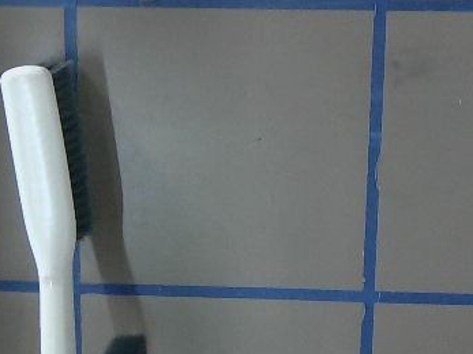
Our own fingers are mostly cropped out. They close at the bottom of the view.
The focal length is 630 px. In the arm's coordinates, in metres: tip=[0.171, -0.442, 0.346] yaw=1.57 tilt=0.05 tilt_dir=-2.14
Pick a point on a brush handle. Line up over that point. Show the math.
Brush handle: at (56, 289)
Spot straight below the gripper: (325, 162)
Error right in the image ≈ -0.198 m
Error up in the image ≈ -0.084 m
Image right, in the arm's axes = (cos(yaw), sin(yaw)) = (cos(1.57), sin(1.57)) = (0.001, 1.000)
Image up, in the arm's axes = (-sin(yaw), cos(yaw)) = (-1.000, 0.001)
Move = error right × image right + error up × image up = -0.198 × (0.001, 1.000) + (-0.084) × (-1.000, 0.001) = (0.084, -0.198) m
Target = tip + move = (0.171, -0.442) + (0.084, -0.198) = (0.255, -0.640) m
Length of the move = √(0.084² + (-0.198)²) = 0.215 m
Lined up already (within 0.02 m)? 0.215 ≥ 0.02, so no
